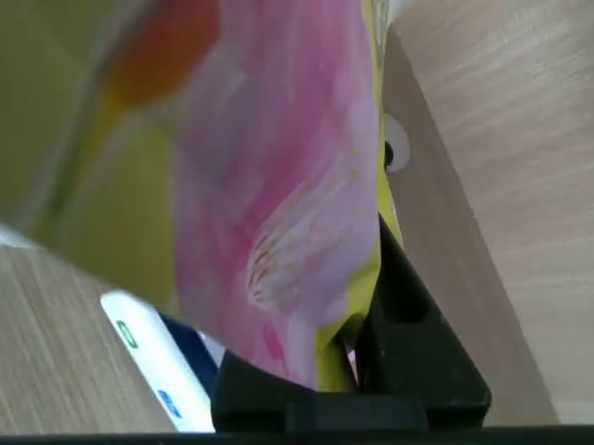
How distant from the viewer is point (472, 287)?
1.339 feet

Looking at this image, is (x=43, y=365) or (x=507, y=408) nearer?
(x=43, y=365)

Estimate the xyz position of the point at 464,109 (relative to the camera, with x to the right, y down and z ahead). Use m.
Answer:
(0.153, -0.103, 0.374)

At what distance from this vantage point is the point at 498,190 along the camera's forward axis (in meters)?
0.375

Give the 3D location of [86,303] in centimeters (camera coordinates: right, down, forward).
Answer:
(-12.1, 4.7, 22.8)

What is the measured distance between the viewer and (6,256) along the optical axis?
21.2 centimetres

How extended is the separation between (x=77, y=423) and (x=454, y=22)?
407 millimetres

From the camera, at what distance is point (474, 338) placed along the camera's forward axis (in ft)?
1.312

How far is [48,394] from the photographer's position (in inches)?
8.34

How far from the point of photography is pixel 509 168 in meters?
0.362

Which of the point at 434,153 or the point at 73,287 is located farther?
the point at 434,153

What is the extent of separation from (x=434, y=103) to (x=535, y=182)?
0.116 metres

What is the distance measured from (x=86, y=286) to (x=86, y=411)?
0.226 ft

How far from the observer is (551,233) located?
1.157ft

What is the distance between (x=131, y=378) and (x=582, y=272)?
358 millimetres

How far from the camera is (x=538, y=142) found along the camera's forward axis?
1.102 feet

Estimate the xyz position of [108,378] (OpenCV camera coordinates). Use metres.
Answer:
(-0.108, 0.090, 0.228)

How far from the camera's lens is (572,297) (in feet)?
1.173

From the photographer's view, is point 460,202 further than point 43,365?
Yes

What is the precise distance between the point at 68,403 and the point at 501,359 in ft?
1.277

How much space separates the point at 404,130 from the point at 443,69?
0.064 meters
